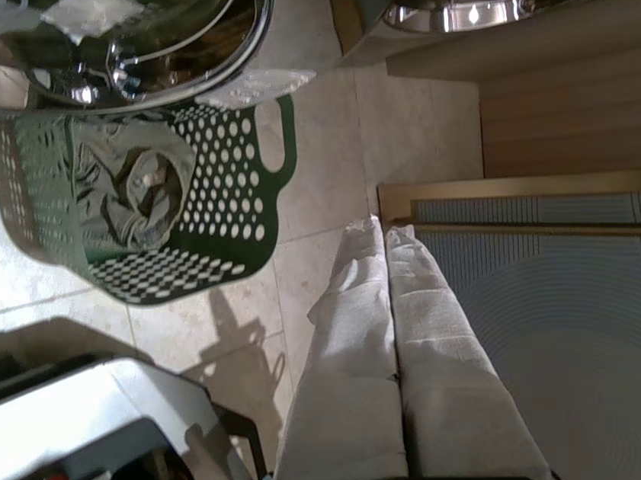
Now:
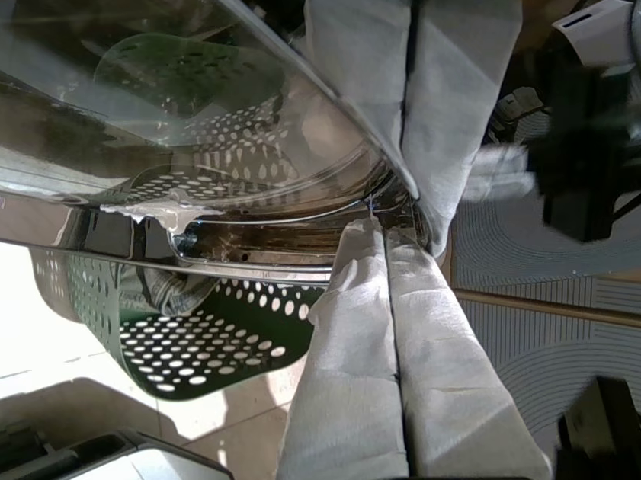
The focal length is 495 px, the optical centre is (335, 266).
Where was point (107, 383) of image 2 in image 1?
[84, 321]
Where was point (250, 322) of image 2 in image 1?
[212, 249]
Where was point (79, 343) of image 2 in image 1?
[53, 283]
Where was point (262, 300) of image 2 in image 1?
[222, 230]
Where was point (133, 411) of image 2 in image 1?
[112, 348]
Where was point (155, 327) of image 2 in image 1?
[123, 263]
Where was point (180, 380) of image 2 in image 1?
[146, 295]
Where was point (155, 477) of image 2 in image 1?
[132, 385]
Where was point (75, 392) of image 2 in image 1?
[53, 330]
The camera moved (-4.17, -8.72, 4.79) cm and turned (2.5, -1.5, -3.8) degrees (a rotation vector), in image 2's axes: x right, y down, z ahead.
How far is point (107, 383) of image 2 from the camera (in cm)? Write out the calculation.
In image 1: (84, 321)
Lens distortion: small
Corrected for the turn = (84, 321) rotated by (-2.5, 1.5, 3.8) degrees = (95, 326)
Disparity in y = 326 - 383 = -57 px
Pixels from centre = 326 - 266 = 60 px
Depth = (focal length × move down - pixels from centre × move ahead) / disparity = (495 × (-8.72) - 60 × 4.79) / (-57) = (-4316.4 - 287.4) / (-57) = -4603.8 / (-57) = 80.8 cm
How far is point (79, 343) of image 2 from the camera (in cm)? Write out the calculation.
In image 1: (53, 283)
Lens distortion: small
Corrected for the turn = (53, 283) rotated by (-2.5, 1.5, 3.8) degrees = (68, 286)
Disparity in y = 286 - 343 = -57 px
Pixels from centre = 286 - 266 = 20 px
Depth = (focal length × move down - pixels from centre × move ahead) / disparity = (495 × (-8.72) - 20 × 4.79) / (-57) = (-4316.4 - 95.8) / (-57) = -4412.2 / (-57) = 77.4 cm
